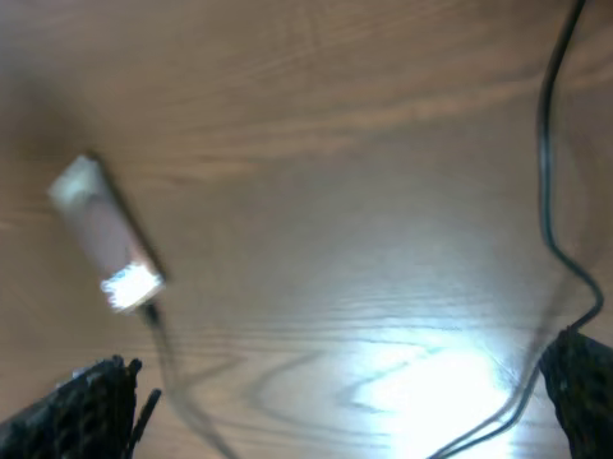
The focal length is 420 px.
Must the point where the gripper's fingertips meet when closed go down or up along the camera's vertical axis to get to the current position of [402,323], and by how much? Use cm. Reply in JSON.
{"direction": "down", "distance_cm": 4.5}

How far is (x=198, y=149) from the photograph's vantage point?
40.4 centimetres

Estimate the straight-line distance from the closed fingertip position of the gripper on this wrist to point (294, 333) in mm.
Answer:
301

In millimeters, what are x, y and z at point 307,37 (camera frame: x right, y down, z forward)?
(1, -163, 349)

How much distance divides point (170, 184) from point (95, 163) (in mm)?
91

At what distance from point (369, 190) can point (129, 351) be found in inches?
12.90

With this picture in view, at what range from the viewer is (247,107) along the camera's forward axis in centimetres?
37.8

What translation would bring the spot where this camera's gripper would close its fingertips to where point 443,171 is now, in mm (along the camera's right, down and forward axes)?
(104, -80, 225)

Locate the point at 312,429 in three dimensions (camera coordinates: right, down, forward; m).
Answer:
(0.006, 0.191, 0.395)

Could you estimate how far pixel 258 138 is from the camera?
377mm

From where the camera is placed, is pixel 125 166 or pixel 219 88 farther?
pixel 125 166

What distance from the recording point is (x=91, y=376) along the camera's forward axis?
0.271 feet

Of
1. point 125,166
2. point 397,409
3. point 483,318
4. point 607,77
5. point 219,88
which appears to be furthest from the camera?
point 125,166

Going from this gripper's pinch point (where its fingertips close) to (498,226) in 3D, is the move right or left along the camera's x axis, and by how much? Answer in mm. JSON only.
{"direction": "right", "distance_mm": 143}

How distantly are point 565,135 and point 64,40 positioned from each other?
1.616 feet

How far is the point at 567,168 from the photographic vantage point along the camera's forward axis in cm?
28.7

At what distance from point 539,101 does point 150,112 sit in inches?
13.79

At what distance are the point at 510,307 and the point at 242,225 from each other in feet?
0.795

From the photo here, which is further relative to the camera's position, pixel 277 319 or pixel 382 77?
pixel 277 319

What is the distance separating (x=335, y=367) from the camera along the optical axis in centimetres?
37.7

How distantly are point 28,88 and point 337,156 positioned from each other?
37.8cm

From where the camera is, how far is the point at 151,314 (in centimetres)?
45.2

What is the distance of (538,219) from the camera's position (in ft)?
0.979

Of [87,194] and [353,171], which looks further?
[87,194]

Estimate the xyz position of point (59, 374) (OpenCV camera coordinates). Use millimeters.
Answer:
(-304, 179, 522)

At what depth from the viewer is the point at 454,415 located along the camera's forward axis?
1.119 ft

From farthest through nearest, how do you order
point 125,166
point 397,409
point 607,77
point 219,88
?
1. point 125,166
2. point 219,88
3. point 397,409
4. point 607,77
